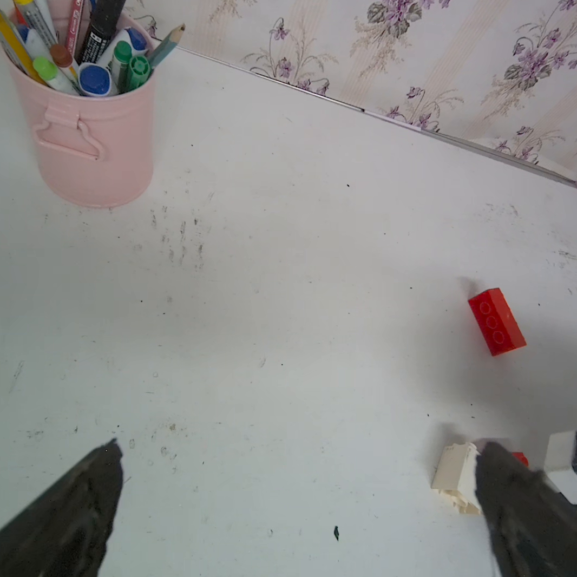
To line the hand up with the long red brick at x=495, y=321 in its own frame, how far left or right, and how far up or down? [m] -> right 0.219 / down 0.155
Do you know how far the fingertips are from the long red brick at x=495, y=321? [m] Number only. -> 0.380
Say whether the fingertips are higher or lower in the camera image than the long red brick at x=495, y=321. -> lower
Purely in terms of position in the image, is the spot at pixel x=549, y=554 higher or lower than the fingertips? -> lower
